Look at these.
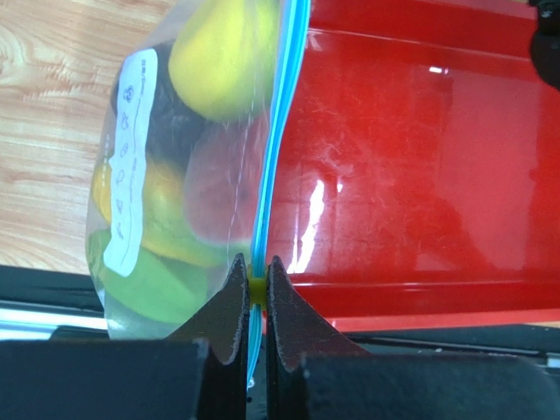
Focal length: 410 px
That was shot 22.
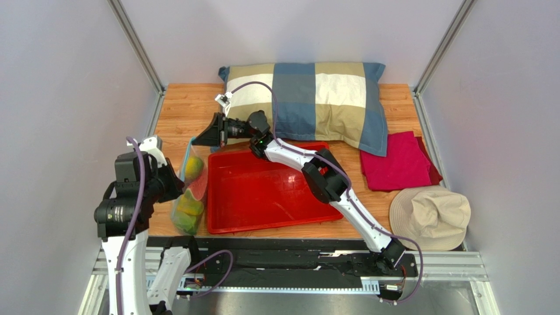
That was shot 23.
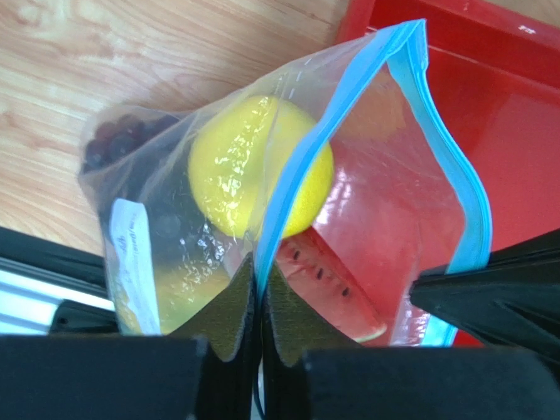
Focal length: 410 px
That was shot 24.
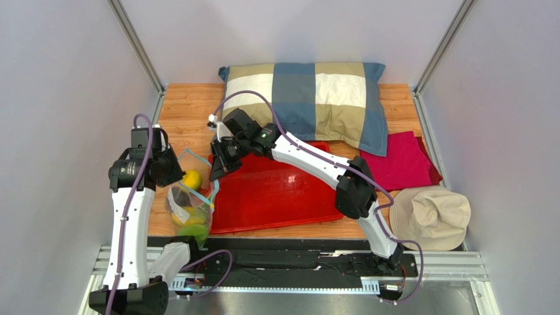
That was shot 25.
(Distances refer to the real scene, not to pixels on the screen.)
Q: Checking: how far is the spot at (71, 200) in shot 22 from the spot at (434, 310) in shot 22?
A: 0.344 m.
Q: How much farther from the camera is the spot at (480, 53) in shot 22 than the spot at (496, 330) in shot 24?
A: 0.274 m.
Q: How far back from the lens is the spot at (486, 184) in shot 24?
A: 0.399 m.
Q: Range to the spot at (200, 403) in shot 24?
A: 0.035 m.
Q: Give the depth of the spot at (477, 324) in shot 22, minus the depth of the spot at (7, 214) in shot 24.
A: 0.062 m.
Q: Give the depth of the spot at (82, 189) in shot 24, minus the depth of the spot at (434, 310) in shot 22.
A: -0.053 m.
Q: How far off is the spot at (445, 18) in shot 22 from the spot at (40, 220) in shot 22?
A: 0.403 m.
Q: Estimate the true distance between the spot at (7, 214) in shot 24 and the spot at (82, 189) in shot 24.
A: 0.065 m.
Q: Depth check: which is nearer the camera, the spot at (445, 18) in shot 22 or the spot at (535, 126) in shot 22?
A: The spot at (445, 18) in shot 22.
